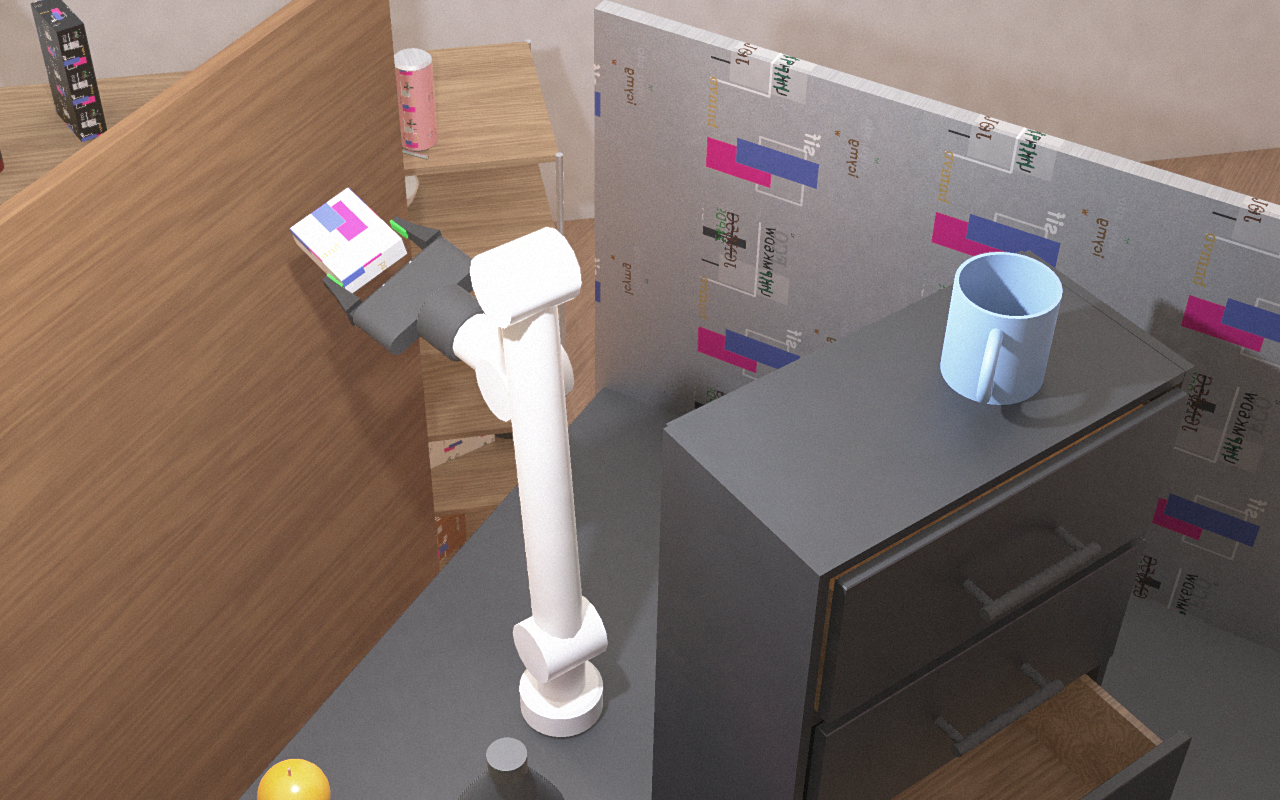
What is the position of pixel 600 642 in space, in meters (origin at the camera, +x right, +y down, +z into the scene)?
(-0.036, 0.224, 1.668)

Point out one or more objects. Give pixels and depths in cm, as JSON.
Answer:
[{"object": "box", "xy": [348, 240], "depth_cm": 170.9}]

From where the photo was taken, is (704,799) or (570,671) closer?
(704,799)

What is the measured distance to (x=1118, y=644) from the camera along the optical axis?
1.813 meters

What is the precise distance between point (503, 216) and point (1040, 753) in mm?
1240

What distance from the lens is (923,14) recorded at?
11.672 feet

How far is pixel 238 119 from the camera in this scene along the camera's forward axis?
69.59 inches

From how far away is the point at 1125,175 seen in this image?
1.574m

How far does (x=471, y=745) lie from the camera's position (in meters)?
1.710

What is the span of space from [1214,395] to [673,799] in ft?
2.026

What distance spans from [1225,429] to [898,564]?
57.6 cm

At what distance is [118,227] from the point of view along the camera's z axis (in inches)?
65.55

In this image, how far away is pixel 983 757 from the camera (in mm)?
1692

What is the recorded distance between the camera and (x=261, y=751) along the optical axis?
2.255m

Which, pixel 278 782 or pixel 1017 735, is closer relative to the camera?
pixel 278 782

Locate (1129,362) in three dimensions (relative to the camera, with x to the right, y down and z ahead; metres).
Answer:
(0.373, -0.029, 1.379)

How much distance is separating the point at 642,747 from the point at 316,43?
2.550 ft

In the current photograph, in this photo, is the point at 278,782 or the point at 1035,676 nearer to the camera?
the point at 1035,676
